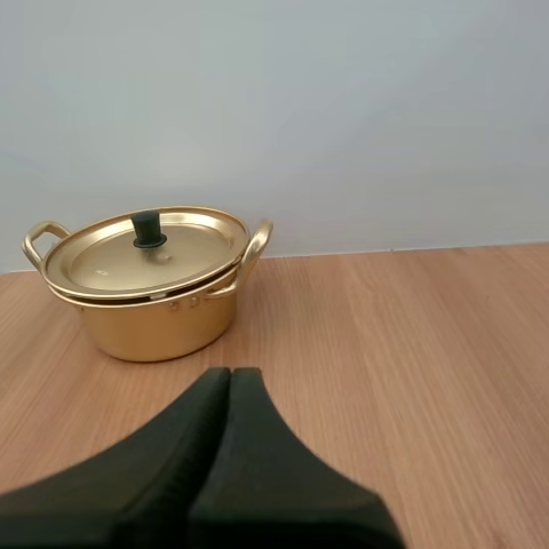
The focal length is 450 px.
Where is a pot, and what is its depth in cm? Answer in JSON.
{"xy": [150, 310], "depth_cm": 31.8}
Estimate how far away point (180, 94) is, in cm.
41.7
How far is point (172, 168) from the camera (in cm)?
45.5
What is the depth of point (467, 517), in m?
0.23
